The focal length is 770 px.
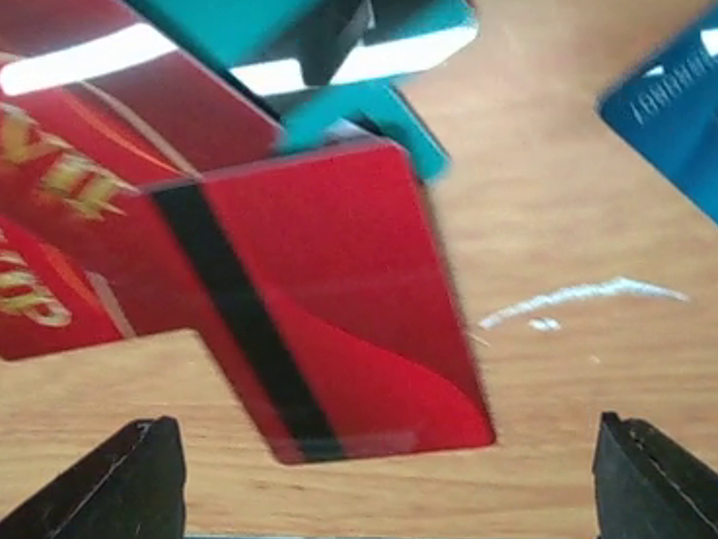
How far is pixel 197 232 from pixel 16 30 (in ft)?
0.15

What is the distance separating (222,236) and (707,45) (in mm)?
87

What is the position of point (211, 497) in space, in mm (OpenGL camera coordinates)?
(-39, -60, -212)

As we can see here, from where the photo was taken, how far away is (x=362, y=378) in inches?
6.49

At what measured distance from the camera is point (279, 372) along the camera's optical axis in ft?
0.55

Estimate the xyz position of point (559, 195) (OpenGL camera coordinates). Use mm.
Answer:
(34, 13, -128)

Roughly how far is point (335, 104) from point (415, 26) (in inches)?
0.73

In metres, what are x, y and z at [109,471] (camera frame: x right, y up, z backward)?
(-0.025, -0.020, -0.081)

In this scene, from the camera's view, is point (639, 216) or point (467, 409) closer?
point (639, 216)

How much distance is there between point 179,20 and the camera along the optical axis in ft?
0.37

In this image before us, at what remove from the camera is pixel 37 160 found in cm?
13.4

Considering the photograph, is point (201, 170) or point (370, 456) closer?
point (201, 170)

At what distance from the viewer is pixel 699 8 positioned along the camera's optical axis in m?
0.10

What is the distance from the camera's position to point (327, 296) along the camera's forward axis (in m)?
0.15

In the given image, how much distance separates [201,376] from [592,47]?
0.11 metres

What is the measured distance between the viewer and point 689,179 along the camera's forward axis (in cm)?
12.1

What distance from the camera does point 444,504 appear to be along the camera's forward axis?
19.5 cm

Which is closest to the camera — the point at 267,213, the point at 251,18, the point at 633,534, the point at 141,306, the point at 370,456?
the point at 633,534

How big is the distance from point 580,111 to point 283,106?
4.7 centimetres

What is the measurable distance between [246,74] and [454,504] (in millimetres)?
123

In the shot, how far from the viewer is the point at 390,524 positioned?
20.5 cm

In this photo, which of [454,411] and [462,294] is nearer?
[462,294]

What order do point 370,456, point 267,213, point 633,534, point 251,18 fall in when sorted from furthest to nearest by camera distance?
point 370,456
point 267,213
point 251,18
point 633,534
